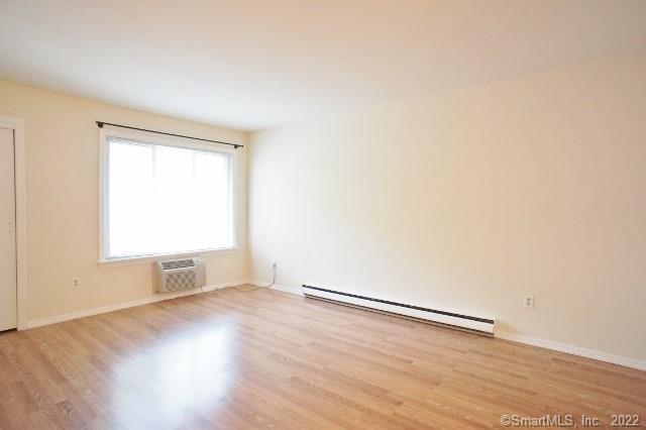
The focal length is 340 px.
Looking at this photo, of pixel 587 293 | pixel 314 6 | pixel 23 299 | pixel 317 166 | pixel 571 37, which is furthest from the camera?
pixel 317 166

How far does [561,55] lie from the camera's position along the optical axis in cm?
270

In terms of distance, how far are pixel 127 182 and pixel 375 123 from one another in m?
3.17

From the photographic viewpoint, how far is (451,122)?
3.55 meters

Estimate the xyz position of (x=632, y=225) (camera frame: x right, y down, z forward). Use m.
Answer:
(2.47, 0.08, 2.70)

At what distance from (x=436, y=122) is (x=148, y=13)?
2787 mm

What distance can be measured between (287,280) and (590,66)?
4.24 m

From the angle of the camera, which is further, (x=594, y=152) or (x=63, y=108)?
(x=63, y=108)

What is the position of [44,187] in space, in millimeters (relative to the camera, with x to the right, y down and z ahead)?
(-2930, -292, 3559)

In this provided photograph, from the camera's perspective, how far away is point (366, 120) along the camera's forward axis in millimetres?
4191

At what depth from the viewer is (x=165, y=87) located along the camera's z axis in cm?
343

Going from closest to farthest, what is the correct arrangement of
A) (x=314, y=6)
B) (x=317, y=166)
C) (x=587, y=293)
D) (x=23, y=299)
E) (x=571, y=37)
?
(x=314, y=6)
(x=571, y=37)
(x=587, y=293)
(x=23, y=299)
(x=317, y=166)

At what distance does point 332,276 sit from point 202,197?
228cm

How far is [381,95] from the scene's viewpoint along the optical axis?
12.3 ft

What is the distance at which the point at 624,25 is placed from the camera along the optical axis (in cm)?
226

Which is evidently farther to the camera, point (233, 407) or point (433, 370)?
point (433, 370)

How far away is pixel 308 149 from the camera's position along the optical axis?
15.8 feet

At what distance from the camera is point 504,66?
2914mm

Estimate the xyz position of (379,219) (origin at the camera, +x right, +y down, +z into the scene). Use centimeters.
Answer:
(69, 6, 414)

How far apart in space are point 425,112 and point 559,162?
4.53 ft

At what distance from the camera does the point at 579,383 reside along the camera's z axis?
246 cm

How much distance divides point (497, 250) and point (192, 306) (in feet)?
11.8

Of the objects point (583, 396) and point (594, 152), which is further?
point (594, 152)
